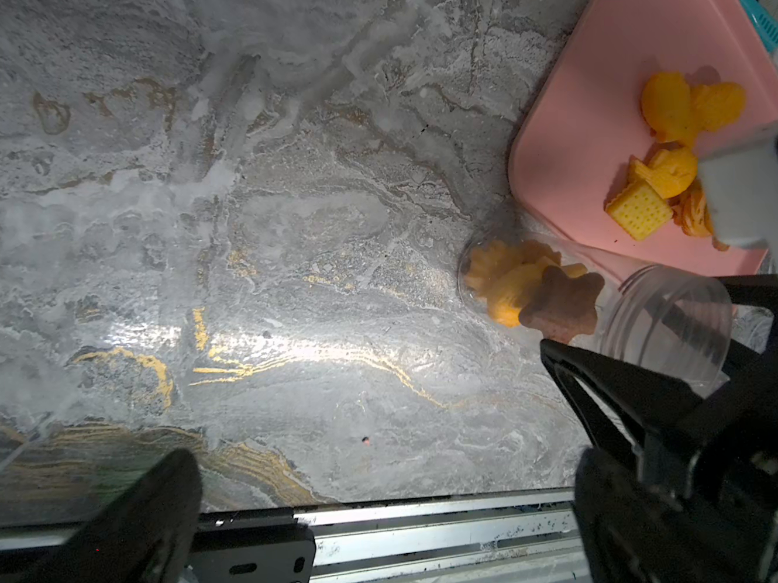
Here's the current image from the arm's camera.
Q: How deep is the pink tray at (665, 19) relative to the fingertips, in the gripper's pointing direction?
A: 0.270m
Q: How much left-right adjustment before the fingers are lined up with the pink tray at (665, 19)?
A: 0.204m right
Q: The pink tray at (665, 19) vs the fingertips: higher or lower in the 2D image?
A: Higher
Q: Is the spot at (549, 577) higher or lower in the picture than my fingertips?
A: Lower
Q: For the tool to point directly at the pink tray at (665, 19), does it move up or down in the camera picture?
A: Up
